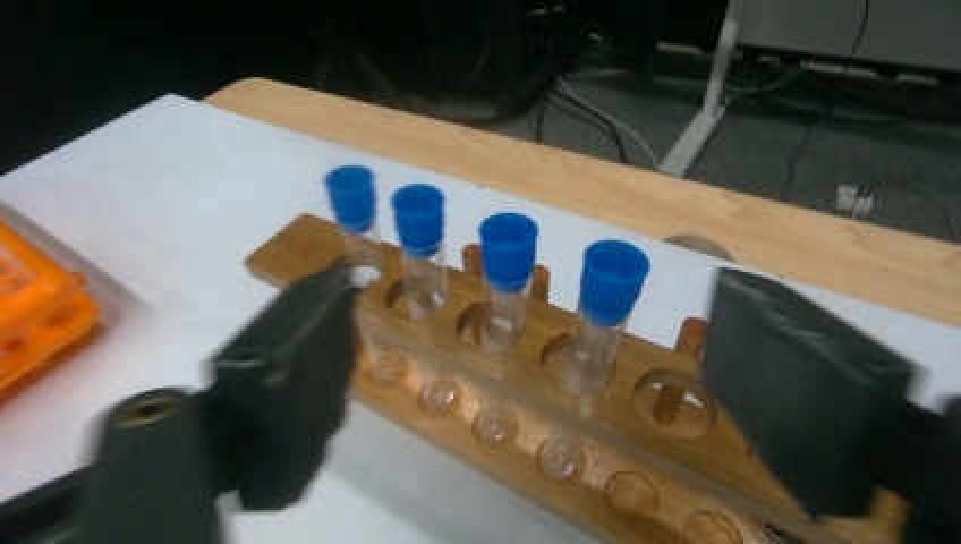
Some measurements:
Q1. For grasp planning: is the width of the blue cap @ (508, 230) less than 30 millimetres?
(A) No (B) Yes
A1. B

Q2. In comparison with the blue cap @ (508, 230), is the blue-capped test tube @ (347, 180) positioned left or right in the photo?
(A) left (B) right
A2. A

